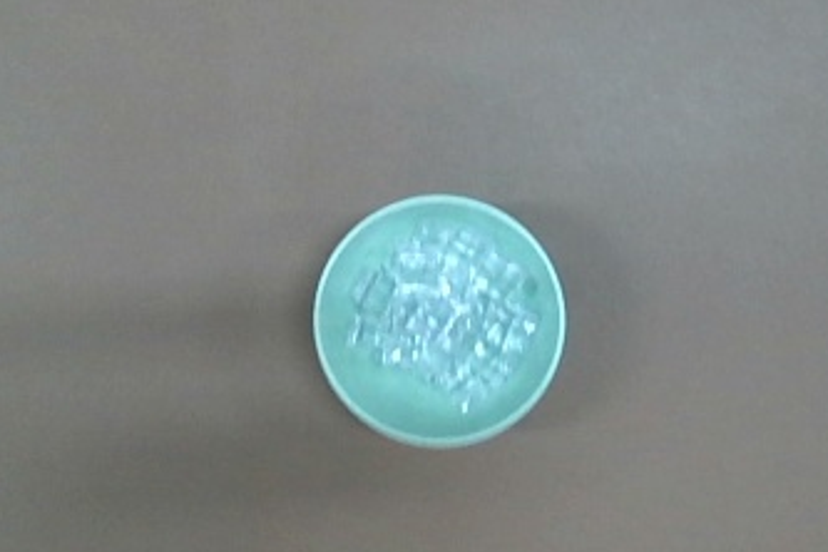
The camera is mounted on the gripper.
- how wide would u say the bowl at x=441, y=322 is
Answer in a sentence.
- The width across the bowl at x=441, y=322 works out to 5.4 inches.
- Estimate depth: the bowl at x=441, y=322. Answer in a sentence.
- Measured from the camera, the bowl at x=441, y=322 is 21.4 inches away.
